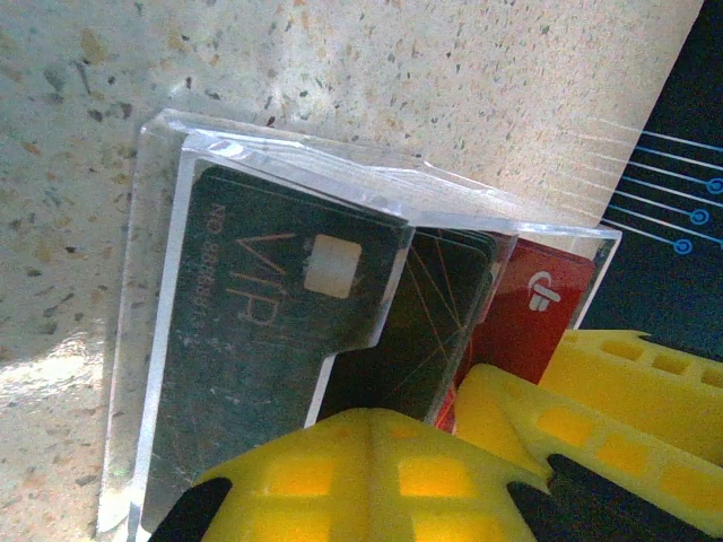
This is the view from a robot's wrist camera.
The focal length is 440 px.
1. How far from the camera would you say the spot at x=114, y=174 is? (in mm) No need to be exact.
The depth is 74 mm.
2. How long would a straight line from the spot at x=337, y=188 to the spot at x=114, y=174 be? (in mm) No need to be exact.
It comes to 38 mm.
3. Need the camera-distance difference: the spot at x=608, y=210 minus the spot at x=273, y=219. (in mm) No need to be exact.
Something like 472 mm.
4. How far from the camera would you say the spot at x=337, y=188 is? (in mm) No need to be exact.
About 81 mm from the camera.
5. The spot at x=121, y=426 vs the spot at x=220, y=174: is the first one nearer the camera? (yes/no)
No
